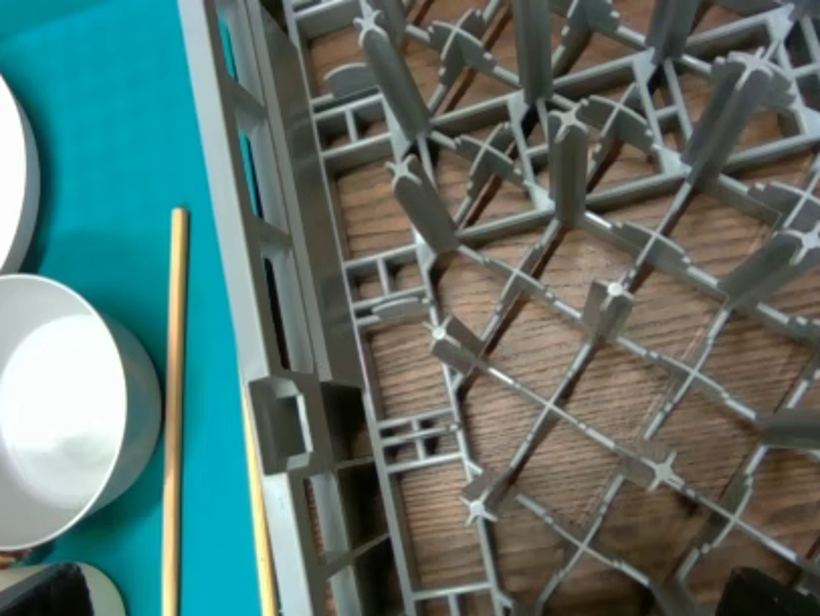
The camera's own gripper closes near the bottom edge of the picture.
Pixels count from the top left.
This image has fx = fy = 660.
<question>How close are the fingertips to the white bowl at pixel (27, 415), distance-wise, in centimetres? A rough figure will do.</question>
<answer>About 30cm.</answer>
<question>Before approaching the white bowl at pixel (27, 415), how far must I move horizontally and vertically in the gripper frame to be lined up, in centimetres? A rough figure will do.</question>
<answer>Go 19cm to the left and 9cm down.</answer>
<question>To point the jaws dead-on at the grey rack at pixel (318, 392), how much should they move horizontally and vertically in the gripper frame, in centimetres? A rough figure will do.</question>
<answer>Move the gripper 3cm to the left and 4cm down.</answer>
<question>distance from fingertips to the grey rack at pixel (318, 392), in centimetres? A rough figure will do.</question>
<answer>It measures 15cm.</answer>
